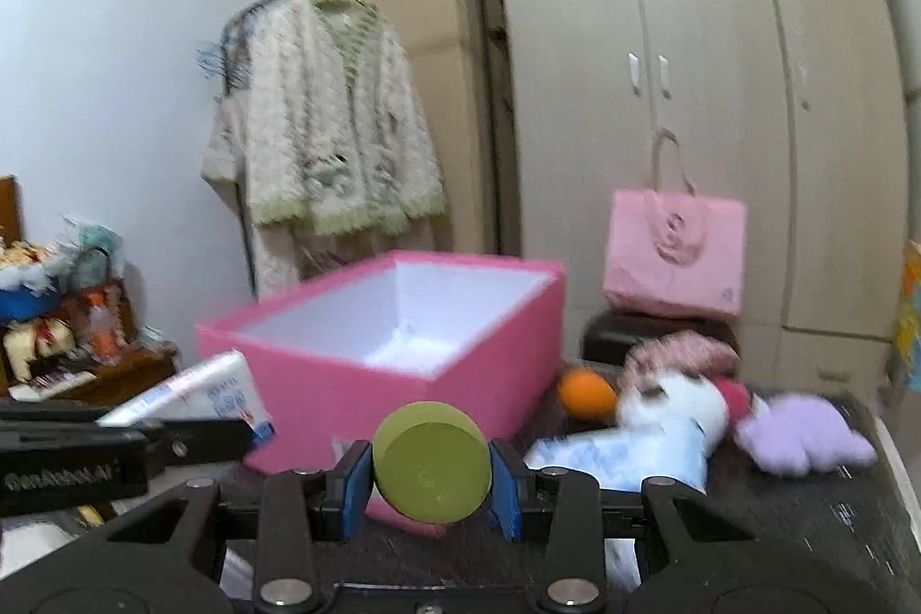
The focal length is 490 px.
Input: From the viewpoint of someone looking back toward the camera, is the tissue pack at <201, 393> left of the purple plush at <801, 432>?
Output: no
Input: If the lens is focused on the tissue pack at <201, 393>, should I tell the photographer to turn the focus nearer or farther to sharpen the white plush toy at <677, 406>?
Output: farther
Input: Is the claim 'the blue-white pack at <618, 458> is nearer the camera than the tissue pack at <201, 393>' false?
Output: yes
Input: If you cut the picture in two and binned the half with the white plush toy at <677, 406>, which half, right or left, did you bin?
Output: right
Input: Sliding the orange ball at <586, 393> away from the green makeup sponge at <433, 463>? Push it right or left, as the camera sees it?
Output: right
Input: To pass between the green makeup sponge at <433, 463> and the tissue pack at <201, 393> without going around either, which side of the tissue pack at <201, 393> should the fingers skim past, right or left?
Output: right
